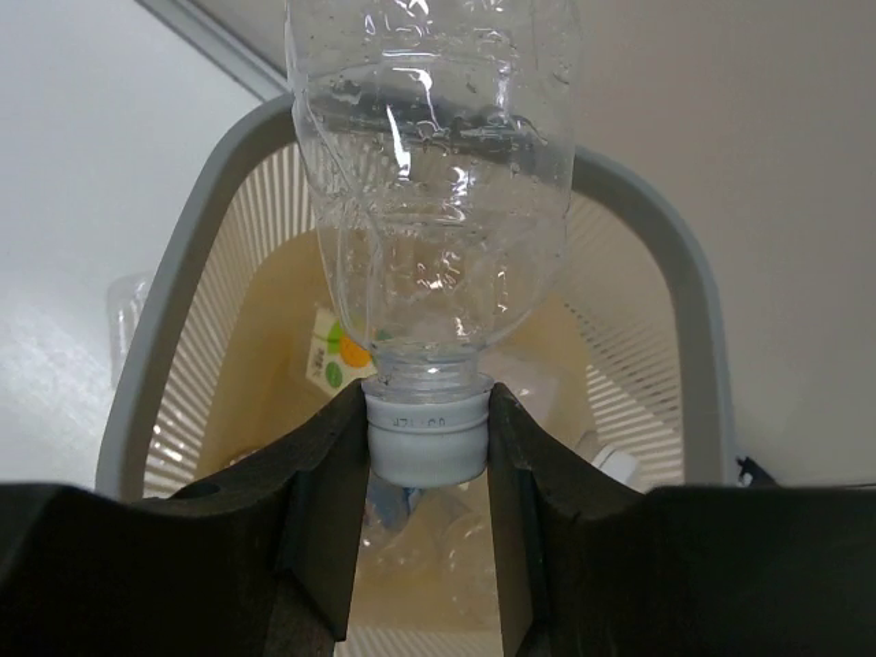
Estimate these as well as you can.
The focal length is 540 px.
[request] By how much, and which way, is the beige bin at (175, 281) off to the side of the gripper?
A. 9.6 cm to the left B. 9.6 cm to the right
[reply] A. 9.6 cm to the left
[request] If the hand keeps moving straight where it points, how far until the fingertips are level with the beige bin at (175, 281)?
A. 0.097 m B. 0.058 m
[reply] B. 0.058 m
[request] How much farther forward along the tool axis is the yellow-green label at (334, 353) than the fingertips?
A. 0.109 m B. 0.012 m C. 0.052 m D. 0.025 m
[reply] A. 0.109 m
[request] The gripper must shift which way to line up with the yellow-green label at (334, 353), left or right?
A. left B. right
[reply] A. left
